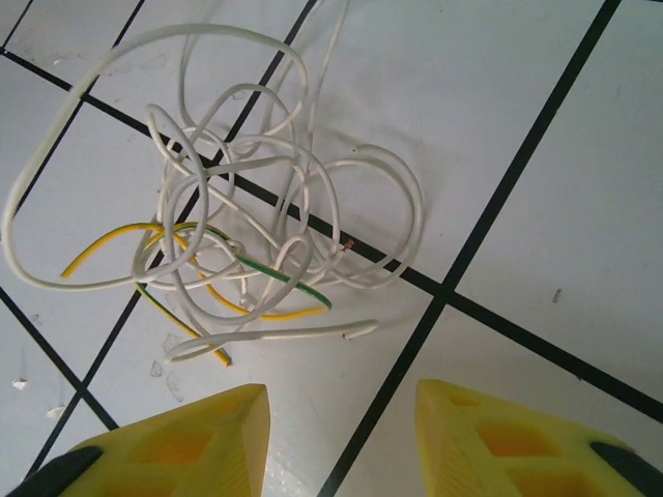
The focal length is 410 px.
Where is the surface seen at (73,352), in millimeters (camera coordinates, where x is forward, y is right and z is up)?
(163, -104, -40)

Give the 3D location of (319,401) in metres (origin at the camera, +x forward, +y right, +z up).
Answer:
(0.120, -0.003, -0.044)

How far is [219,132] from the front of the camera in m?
0.16

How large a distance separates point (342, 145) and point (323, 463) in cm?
9.9

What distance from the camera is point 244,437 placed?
0.07m

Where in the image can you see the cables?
(249, 217)

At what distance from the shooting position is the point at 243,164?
0.463 ft

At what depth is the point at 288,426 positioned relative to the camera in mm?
122

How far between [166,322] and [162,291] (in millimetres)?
12

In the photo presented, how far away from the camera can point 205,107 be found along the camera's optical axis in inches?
6.61

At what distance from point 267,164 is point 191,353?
72 millimetres

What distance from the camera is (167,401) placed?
14.0 cm

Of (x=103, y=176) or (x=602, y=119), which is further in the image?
(x=103, y=176)

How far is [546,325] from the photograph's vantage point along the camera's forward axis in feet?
0.34

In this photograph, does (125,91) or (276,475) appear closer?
(276,475)

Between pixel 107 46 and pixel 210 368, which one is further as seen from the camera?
pixel 107 46

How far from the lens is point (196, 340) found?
0.464 ft

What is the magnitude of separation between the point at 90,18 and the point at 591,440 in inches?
10.94
